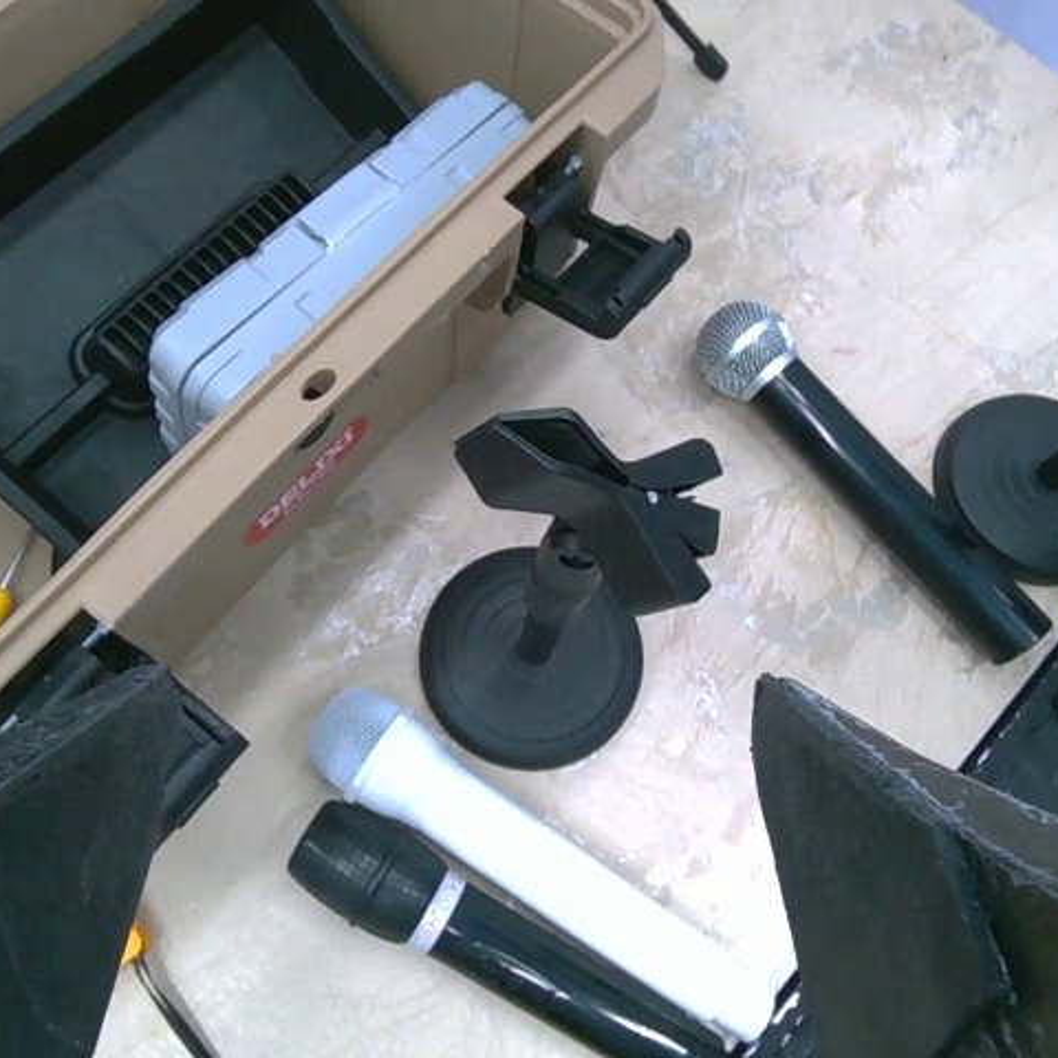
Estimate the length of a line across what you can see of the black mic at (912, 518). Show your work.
Physical size ≈ 22.8 cm
Edge pixels: (711, 317), (1034, 640)
Apparent size = √((1034 − 711)² + (640 − 317)²) = 457 px
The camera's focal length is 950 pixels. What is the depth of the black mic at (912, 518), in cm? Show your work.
Depth = focal length × physical size ÷ apparent size = 950 × 22.8 ÷ 457 = 47.4 cm
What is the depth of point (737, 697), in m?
0.475
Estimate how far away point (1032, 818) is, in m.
0.091
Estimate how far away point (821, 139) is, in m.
0.597
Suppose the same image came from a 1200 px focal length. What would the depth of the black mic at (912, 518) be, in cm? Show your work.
Depth = focal length × physical size ÷ apparent size = 1200 × 22.8 ÷ 457 = 59.9 cm
